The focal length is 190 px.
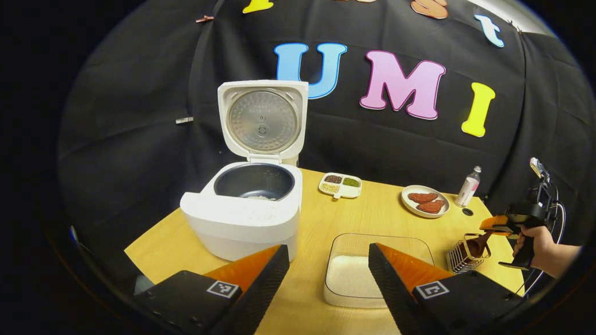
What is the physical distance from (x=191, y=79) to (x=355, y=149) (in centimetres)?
97.9

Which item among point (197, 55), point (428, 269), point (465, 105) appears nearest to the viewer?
point (428, 269)

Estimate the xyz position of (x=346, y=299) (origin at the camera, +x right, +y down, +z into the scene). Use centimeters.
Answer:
(6.6, 24.1, 21.4)

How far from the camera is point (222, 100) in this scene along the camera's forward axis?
0.433 m

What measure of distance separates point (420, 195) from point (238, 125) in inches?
27.76

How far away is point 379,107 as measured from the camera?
0.667 m

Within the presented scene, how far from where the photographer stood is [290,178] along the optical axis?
0.467 meters

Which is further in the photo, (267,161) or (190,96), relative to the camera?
(190,96)

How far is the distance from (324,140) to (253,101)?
446 millimetres

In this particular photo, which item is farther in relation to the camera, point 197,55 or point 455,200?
point 197,55

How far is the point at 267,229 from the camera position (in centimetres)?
27.4

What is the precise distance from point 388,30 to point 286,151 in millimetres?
716

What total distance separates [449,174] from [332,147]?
2.005ft

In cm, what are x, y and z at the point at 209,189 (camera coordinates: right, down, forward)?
(-21.7, 6.2, 41.0)

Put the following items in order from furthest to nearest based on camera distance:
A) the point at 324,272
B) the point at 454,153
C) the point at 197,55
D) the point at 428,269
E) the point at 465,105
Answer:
the point at 197,55
the point at 454,153
the point at 465,105
the point at 324,272
the point at 428,269

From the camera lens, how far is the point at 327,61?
0.650 metres

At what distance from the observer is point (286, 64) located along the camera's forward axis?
71.0 cm

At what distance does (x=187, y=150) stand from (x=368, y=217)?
993 millimetres

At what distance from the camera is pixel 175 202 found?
2.933 ft

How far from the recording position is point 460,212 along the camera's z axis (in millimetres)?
491

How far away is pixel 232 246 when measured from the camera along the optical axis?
12.09 inches

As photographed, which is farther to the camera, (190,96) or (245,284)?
(190,96)

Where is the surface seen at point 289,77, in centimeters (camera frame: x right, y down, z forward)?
(-5.4, -45.8, 73.6)
